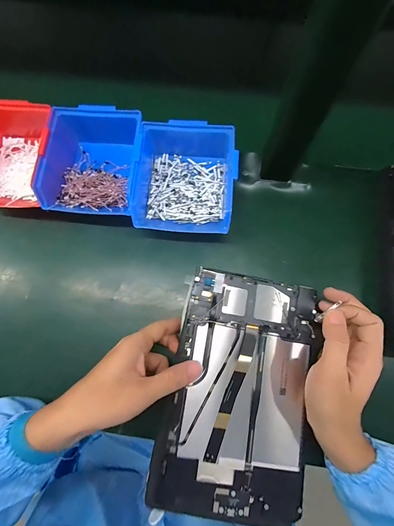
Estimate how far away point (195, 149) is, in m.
0.33
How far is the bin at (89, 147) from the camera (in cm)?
36.2
